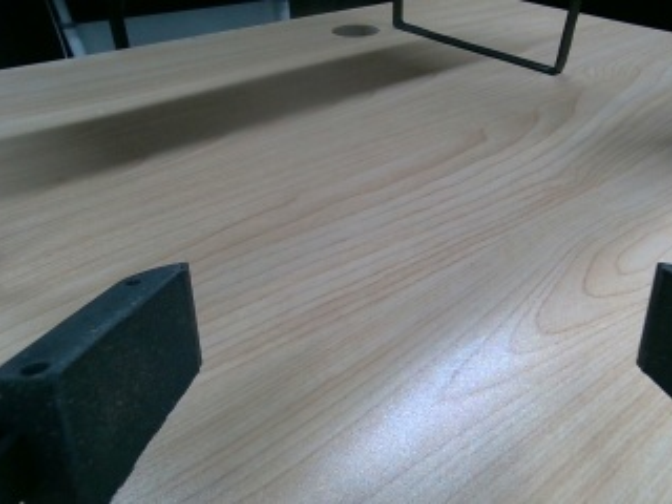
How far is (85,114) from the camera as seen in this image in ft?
0.860

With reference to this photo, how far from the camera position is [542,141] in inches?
8.45

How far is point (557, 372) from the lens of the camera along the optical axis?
0.113m

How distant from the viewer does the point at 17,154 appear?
0.742ft

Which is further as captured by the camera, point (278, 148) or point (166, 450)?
point (278, 148)

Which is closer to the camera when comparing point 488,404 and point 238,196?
point 488,404

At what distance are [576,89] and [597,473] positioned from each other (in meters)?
0.244

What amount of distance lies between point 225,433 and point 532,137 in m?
0.194

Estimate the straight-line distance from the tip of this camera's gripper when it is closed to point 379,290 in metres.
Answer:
0.029

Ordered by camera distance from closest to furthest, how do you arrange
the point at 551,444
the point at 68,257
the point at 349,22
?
1. the point at 551,444
2. the point at 68,257
3. the point at 349,22

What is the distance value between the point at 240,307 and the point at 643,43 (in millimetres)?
380

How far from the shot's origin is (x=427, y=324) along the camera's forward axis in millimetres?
128

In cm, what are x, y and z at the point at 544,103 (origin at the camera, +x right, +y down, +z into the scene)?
(11.9, -8.5, 25.1)

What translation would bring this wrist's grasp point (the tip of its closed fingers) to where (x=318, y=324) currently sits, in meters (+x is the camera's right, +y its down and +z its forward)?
(-0.023, 0.013, 0.019)

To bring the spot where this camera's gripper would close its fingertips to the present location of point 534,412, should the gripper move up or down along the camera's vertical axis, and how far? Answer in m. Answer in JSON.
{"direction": "down", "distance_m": 0.031}

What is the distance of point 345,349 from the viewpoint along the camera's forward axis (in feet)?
0.404

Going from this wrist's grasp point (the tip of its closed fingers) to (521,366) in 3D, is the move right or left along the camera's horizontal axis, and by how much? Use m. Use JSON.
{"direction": "right", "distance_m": 0.030}

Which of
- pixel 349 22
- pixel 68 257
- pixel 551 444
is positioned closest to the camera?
pixel 551 444

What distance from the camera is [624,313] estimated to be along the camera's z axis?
4.99 inches

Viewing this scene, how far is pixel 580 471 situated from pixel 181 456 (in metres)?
0.086

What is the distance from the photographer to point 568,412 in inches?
4.09

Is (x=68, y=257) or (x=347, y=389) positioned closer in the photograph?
(x=347, y=389)

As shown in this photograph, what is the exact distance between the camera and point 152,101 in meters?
0.272

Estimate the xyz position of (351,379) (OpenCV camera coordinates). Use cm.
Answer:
(0.4, 3.2, 11.6)

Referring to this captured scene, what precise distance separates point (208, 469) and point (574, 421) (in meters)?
0.083

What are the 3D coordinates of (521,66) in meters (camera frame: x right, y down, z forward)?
(0.127, -0.127, 0.302)
